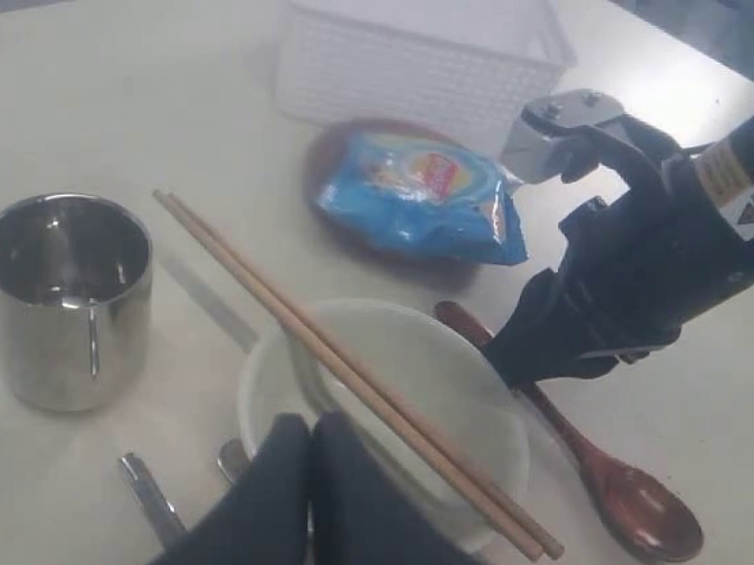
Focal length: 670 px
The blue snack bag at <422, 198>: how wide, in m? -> 0.125m
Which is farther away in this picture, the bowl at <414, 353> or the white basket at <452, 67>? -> the white basket
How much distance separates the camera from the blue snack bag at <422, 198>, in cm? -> 42.5cm
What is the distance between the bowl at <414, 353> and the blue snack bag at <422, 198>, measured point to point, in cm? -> 11.1cm
